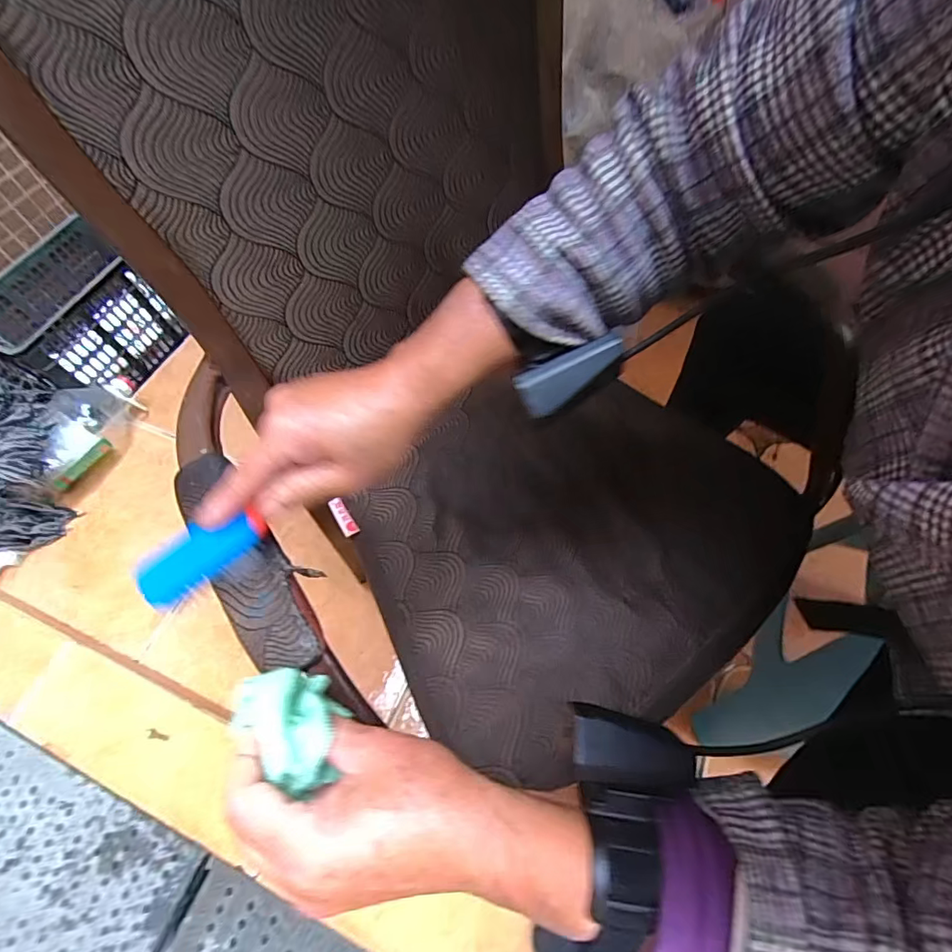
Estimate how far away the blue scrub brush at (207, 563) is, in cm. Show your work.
Opposite edges: (144, 600), (257, 514)
Physical size across the line of sight ≈ 9.0 cm
Size in the image = √((257 - 144)² + (600 - 514)²) = 142 px
Focal length ≈ 490 px
Distance = focal length · physical size / size in the image = 490 · 9.0 / 142 = 31.1 cm
